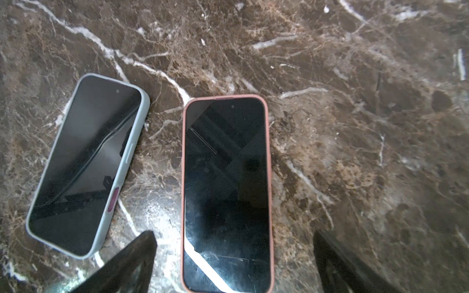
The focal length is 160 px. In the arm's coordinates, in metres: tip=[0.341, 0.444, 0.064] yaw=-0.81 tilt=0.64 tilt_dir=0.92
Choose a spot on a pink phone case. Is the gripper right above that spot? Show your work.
Pink phone case: pixel (264, 103)
Where the gripper would land: (238, 220)
Gap right in the image ≈ 0.023 m
Gap up in the image ≈ 0.090 m
Image right, in the arm's axes = (cos(yaw), sin(yaw)) = (cos(-0.81), sin(-0.81)) = (0.689, -0.724)
Image up, in the arm's axes = (-sin(yaw), cos(yaw)) = (0.724, 0.689)
Move = gap right × image right + gap up × image up = 0.023 × (0.689, -0.724) + 0.090 × (0.724, 0.689) = (0.081, 0.045) m
Goal = tip + move = (0.341, 0.444) + (0.081, 0.045) = (0.422, 0.489) m
Distance to move = √(0.081² + 0.045²) = 0.093 m
Lined up (within 0.02 m)? 0.093 ≥ 0.02, so no
